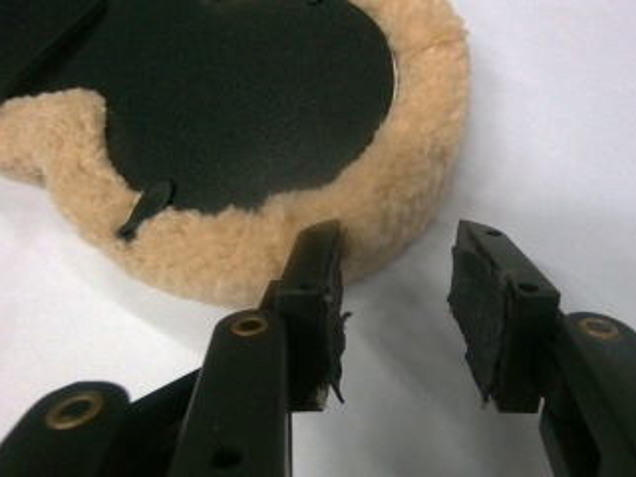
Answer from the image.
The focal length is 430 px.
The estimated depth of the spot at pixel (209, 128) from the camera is 11 cm.
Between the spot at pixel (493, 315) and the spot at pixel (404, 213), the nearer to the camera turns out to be the spot at pixel (493, 315).
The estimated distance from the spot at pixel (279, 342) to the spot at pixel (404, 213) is 5 cm.
